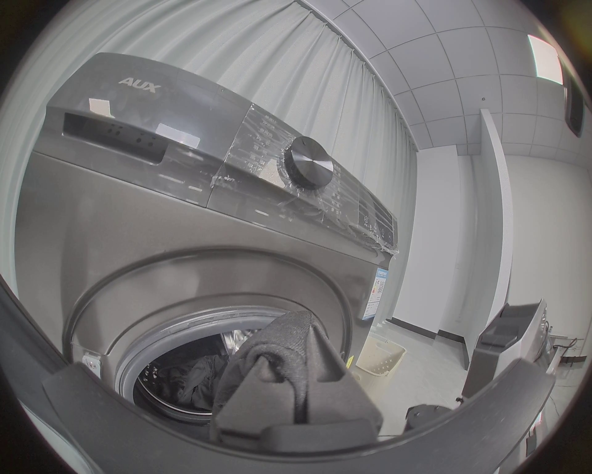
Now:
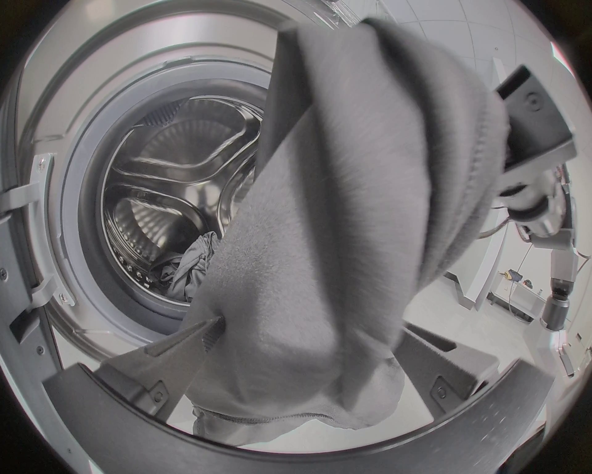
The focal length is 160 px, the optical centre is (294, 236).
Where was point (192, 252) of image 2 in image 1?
[198, 370]
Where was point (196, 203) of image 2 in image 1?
hidden
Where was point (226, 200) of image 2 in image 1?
hidden
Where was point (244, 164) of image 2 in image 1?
hidden
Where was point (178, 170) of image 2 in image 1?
hidden
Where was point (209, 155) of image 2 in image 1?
hidden
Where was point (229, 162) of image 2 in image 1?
hidden
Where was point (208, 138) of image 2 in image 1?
hidden
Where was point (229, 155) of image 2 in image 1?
hidden
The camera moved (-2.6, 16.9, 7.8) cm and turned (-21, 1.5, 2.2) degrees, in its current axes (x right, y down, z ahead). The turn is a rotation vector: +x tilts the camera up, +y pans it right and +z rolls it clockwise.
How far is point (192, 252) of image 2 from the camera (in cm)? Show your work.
In image 1: (198, 370)
Lens distortion: too large to triangulate
Estimated depth ~ 25.9 cm
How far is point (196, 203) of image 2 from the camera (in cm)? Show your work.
In image 1: hidden, so can't triangulate
Estimated depth ~ 34.6 cm
